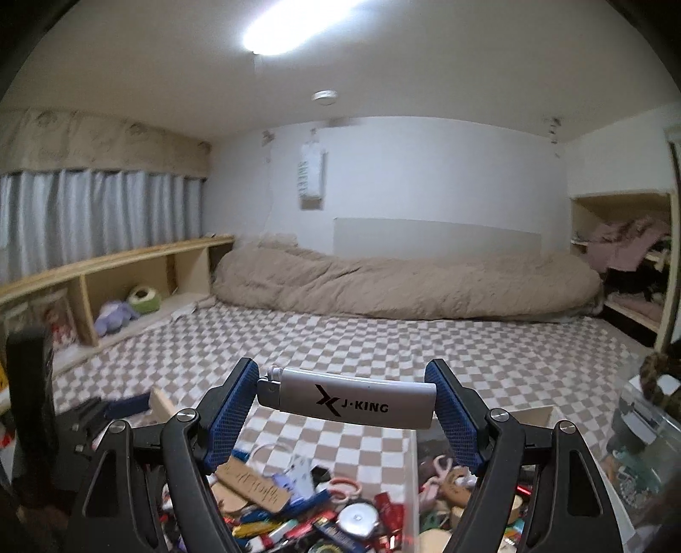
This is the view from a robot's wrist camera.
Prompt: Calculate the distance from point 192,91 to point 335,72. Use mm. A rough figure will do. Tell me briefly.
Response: I get 586 mm.

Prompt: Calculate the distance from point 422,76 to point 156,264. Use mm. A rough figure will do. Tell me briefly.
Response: I get 1462 mm.

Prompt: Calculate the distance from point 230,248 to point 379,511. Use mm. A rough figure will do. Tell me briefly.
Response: I get 1405 mm.

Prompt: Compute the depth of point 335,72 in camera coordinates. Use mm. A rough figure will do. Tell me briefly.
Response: It's roughly 739 mm from the lens.

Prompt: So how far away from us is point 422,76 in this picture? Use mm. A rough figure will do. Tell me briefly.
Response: The depth is 719 mm.

